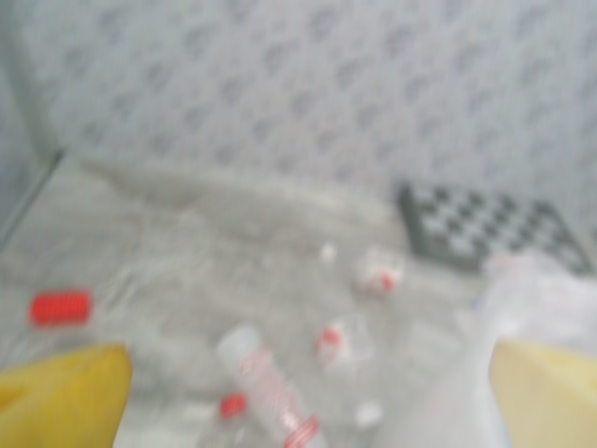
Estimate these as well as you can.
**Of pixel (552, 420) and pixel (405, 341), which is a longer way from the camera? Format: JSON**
{"value": "pixel (405, 341)"}

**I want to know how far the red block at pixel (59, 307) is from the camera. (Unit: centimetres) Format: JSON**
{"value_cm": 43.6}

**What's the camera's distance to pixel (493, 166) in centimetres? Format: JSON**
{"value_cm": 71.9}

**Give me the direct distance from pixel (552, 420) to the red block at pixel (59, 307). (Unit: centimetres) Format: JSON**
{"value_cm": 50.4}

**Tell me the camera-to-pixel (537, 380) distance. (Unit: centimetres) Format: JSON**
{"value_cm": 7.5}

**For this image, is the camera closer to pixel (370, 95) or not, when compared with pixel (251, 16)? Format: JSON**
{"value": false}

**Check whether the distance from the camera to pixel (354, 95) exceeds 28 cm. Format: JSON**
{"value": true}

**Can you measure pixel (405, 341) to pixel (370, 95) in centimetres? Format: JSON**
{"value_cm": 38.5}

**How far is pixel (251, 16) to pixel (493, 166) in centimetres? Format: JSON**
{"value_cm": 52.8}

